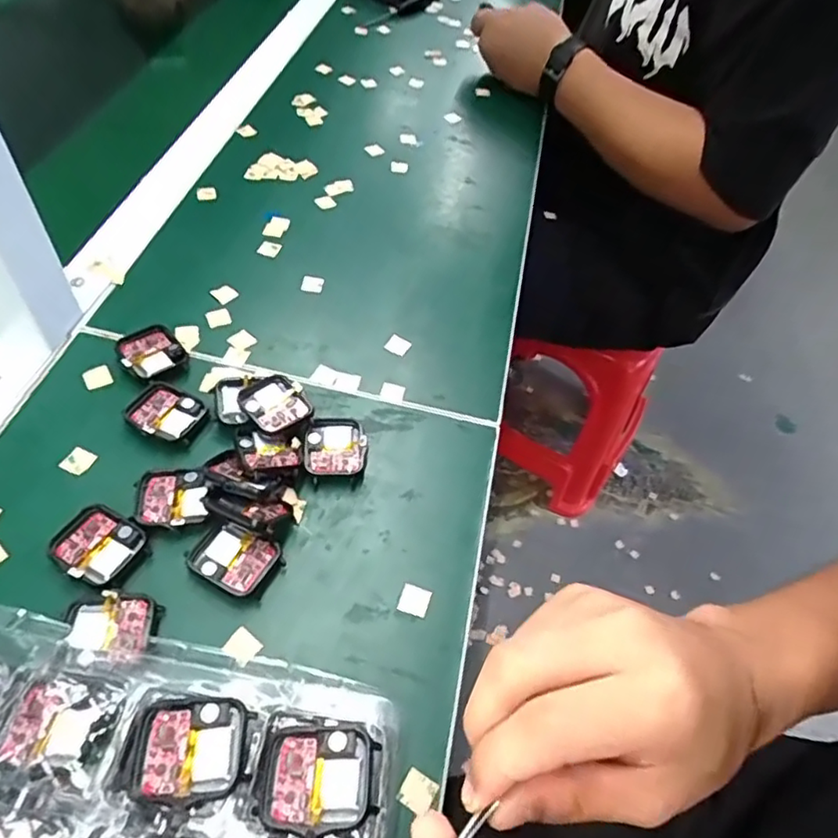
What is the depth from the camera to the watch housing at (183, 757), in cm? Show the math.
Edge pixels: (122, 760), (241, 760)
Physical span parallel to the image plane ≈ 4.8 cm
Span in the image = 241 − 122 = 119 px
Focal length ≈ 610 px
Distance from the camera = focal length × physical span ÷ span in the image = 610 × 4.8 ÷ 119 = 24.6 cm
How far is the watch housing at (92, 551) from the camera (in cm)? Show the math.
Edge pixels: (124, 518), (70, 578)
Physical span parallel to the image plane ≈ 4.3 cm
Span in the image = √((124 − 70)² + (578 − 518)²) = 81 px
Distance from the camera = focal length × physical span ÷ span in the image = 610 × 4.3 ÷ 81 = 32.4 cm
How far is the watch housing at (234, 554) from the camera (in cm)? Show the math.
Edge pixels: (202, 538), (268, 577)
Physical span parallel to the image plane ≈ 4.2 cm
Span in the image = √((268 − 202)² + (577 − 538)²) = 77 px
Distance from the camera = focal length × physical span ÷ span in the image = 610 × 4.2 ÷ 77 = 33.3 cm
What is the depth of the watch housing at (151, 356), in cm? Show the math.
Edge pixels: (121, 365), (179, 342)
Physical span parallel to the image plane ≈ 4.2 cm
Span in the image = √((179 − 121)² + (365 − 342)²) = 62 px
Distance from the camera = focal length × physical span ÷ span in the image = 610 × 4.2 ÷ 62 = 41.3 cm
